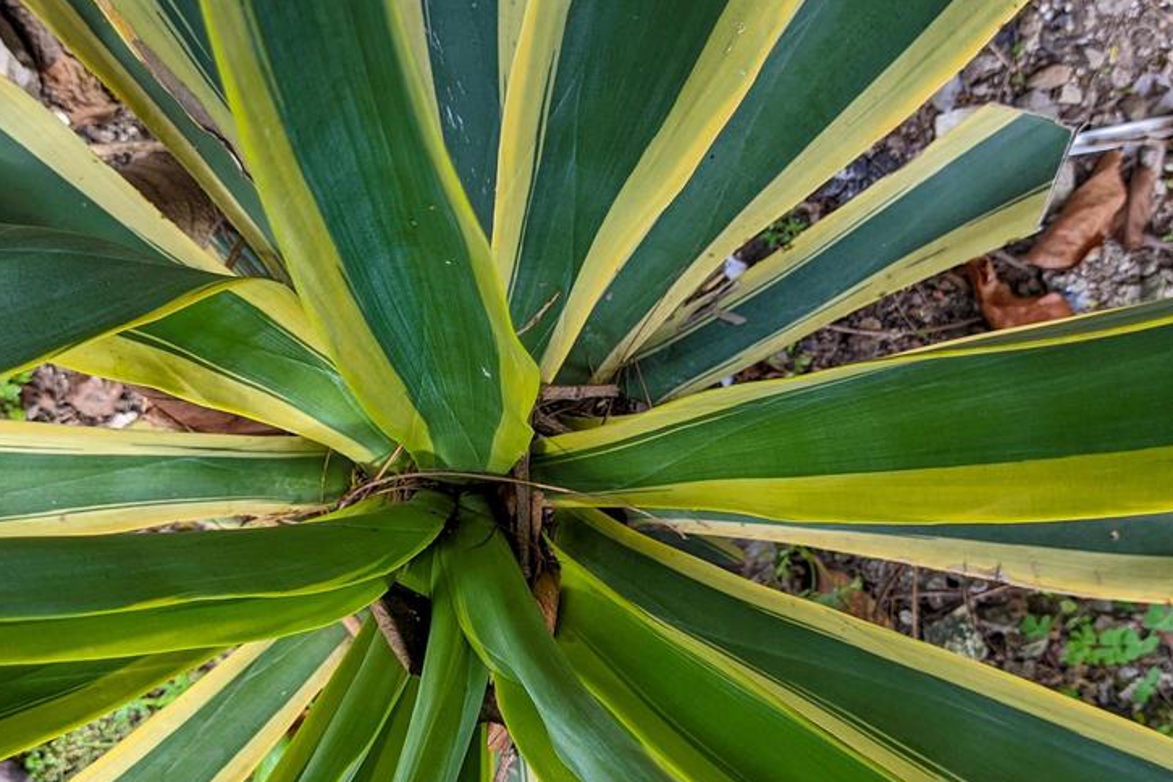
How far back from the lens is the brown dead leaf on ground at (194,416)?
(1) 32.5 cm
(2) 17.1 cm
(3) 61.6 cm
(4) 9.0 cm

3

How far back from the lens is pixel (781,445)?
(1) 42.2 cm
(2) 25.5 cm

1

How far back from the lens is pixel (435,304)?
(1) 74.5 cm
(2) 39.9 cm

2

How far back from the lens is pixel (676,351)?
(1) 57.4 cm
(2) 30.7 cm

1

How far back from the lens is pixel (58,496)?
(1) 28.2 cm
(2) 51.0 cm

2

How far is it from pixel (435,304) over to the brown dead leaf on ground at (194,416)?
(1) 24.3 cm
(2) 12.2 cm
(3) 6.1 cm

1

